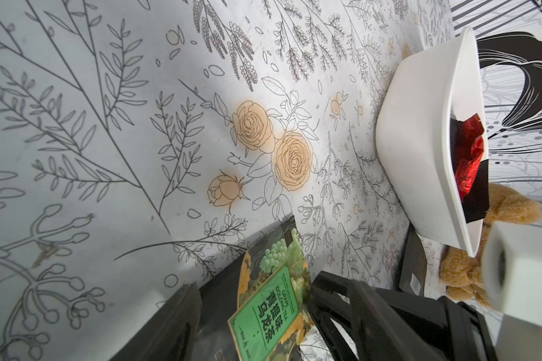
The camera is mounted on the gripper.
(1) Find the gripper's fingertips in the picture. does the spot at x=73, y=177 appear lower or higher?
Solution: higher
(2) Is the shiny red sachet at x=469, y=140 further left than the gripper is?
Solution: no
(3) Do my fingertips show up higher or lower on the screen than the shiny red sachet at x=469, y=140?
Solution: lower
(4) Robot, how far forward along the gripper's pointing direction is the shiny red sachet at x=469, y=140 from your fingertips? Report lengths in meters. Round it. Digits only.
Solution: 0.19
